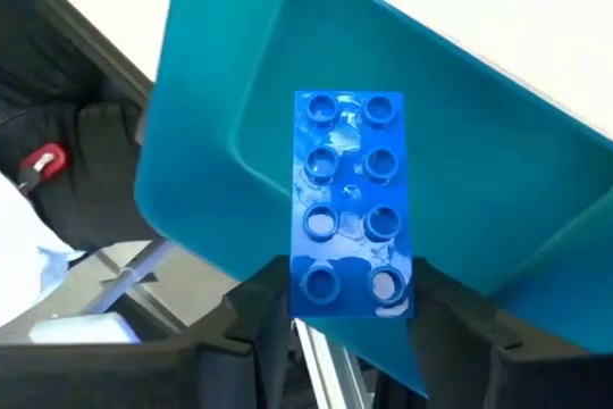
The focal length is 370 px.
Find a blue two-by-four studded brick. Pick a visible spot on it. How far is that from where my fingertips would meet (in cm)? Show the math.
Where the fingertips would meet: pixel (352, 270), depth ≈ 10.9 cm
Blue two-by-four studded brick: pixel (351, 272), depth ≈ 9.4 cm
Forward = object depth - fingertip depth = 9.4 - 10.9 = -1.5 cm
Right of the fingertips ≈ -0.2 cm
Down from the fingertips ≈ -0.2 cm
Distance = √(forward² + right² + down²) = √((-1.5)² + (-0.2)² + (-0.2)²) = 1.5 cm
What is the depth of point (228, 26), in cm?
14.7
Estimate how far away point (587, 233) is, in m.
0.168
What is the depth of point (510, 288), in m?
0.199
